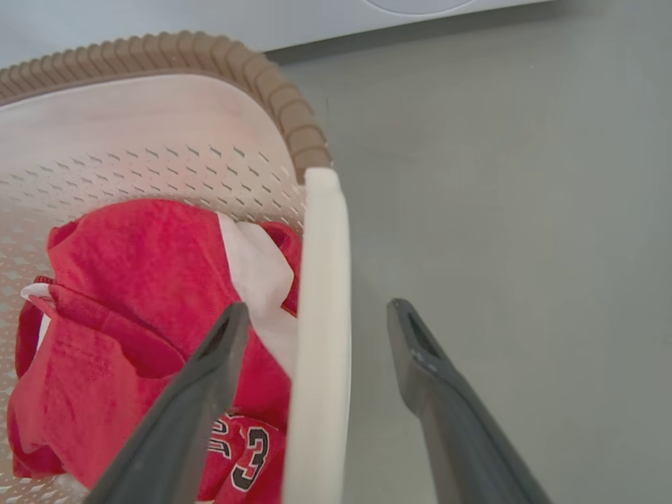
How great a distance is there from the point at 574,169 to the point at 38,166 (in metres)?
0.336

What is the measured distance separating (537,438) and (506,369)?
4.2 cm

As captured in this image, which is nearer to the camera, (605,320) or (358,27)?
(605,320)

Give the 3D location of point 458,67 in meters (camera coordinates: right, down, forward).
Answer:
(0.095, -0.144, 0.286)

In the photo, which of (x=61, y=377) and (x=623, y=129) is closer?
(x=61, y=377)

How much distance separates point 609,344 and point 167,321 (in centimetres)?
26.0

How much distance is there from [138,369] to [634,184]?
1.051ft

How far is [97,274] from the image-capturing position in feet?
0.631

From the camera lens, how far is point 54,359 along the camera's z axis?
0.178m

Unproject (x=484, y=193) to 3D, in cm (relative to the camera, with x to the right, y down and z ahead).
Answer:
(10.3, -4.1, 25.2)

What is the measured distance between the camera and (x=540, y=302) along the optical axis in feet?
0.738

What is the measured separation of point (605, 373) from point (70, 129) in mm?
323

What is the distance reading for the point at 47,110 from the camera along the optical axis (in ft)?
0.509

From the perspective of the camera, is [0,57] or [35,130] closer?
[35,130]

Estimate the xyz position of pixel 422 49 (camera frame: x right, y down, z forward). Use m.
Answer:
(0.070, -0.165, 0.298)

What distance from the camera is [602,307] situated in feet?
0.709

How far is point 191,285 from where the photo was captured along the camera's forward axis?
0.194 metres

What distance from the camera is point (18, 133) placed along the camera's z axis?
0.548 ft

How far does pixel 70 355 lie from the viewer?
0.179 meters

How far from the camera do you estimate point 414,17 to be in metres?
0.290

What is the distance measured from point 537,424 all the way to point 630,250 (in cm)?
12.2
